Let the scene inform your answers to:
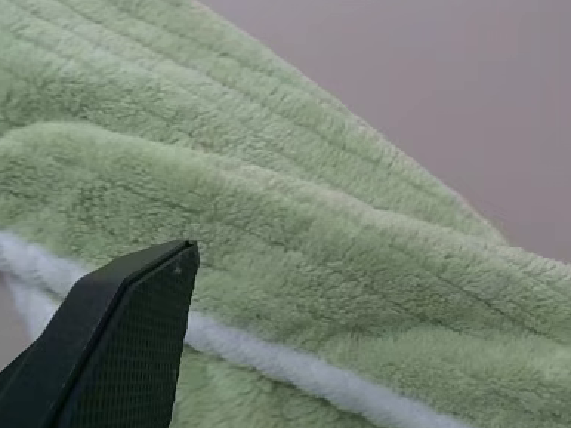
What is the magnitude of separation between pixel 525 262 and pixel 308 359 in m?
0.06

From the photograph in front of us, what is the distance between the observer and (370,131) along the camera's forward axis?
17.9 cm

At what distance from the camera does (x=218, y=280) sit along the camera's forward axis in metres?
0.14

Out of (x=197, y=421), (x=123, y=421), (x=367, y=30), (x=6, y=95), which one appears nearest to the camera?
(x=123, y=421)

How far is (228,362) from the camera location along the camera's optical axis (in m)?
0.14

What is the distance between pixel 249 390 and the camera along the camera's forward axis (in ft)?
0.45

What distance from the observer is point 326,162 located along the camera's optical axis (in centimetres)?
17.6

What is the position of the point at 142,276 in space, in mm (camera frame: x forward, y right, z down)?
(82, -19, 8)

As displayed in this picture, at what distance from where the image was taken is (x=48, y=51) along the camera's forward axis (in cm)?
17.2

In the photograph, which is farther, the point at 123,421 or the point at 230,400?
the point at 230,400

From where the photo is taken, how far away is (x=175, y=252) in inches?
3.74

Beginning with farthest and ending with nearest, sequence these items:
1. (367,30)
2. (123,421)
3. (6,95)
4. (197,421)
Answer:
(367,30), (6,95), (197,421), (123,421)

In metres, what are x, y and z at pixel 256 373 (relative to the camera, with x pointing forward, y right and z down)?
(0.138, -0.006, 0.037)

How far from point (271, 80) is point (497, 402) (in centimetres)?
11.5

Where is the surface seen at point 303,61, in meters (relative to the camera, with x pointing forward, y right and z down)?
(0.201, 0.007, -0.053)

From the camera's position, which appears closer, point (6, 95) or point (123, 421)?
point (123, 421)

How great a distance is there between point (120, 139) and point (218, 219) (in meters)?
0.03

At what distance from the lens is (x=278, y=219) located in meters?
0.14

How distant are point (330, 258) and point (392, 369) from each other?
0.03 meters

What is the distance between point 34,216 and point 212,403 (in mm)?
62

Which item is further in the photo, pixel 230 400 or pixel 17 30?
pixel 17 30

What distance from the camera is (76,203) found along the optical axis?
0.15m
